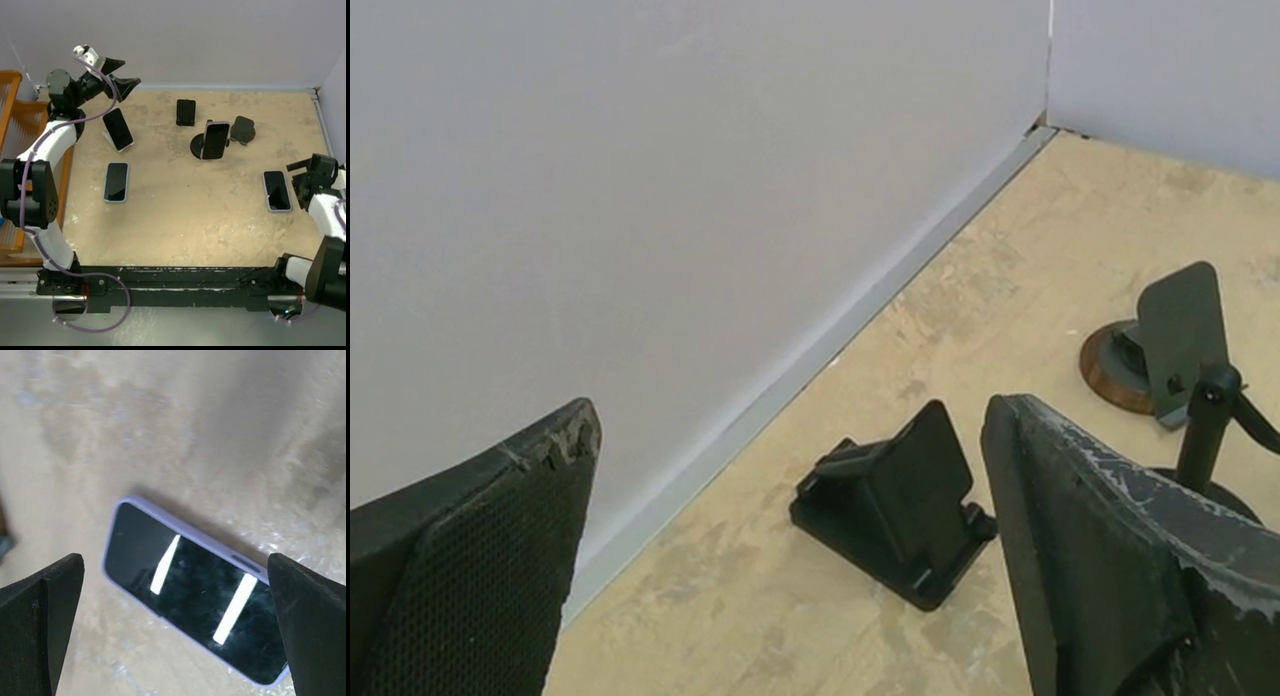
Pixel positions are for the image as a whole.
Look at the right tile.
### Looking at the gripper, is the small black phone stand at (897, 506) off to its left or its right?
(a) right
(b) left
(a) right

